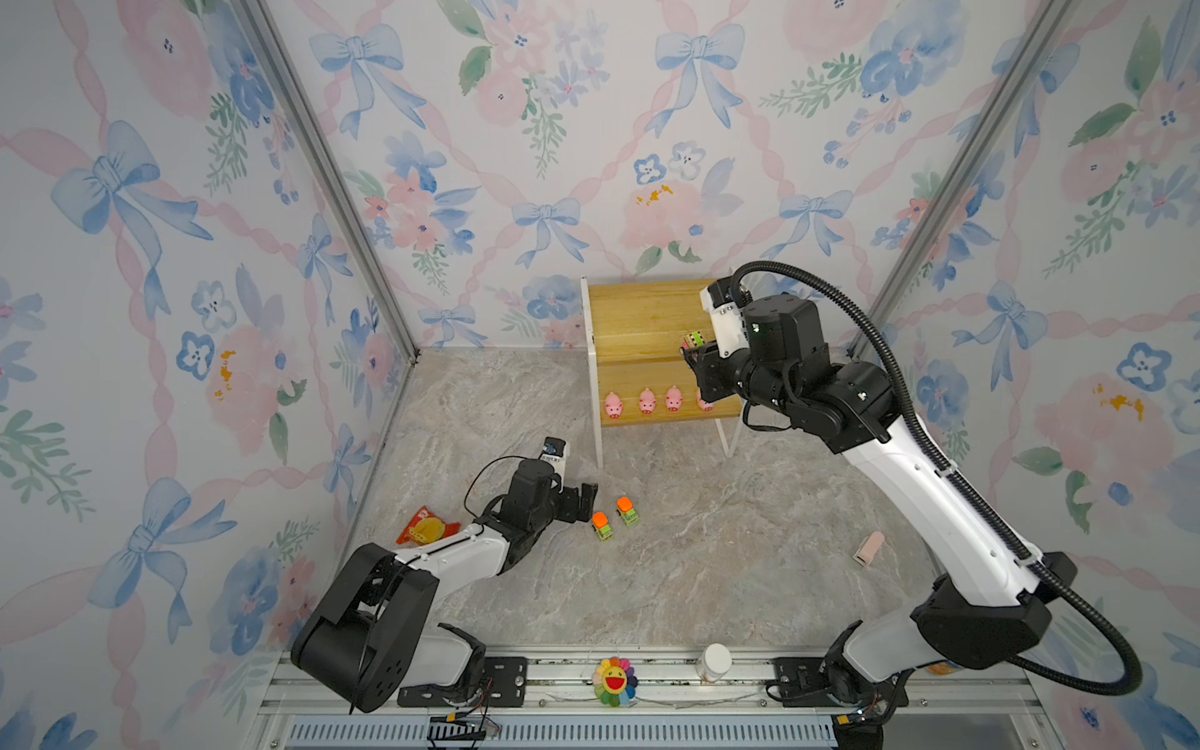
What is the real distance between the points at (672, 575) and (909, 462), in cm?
54.6
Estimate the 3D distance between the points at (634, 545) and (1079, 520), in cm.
67.7
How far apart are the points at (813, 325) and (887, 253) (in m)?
0.76
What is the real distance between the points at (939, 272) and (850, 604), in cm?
68.9
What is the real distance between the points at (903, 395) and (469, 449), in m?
0.86
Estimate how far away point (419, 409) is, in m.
1.11
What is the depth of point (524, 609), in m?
0.83
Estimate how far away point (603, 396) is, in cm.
90.5
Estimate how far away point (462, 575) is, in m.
0.56
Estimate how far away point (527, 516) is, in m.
0.70
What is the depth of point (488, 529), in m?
0.65
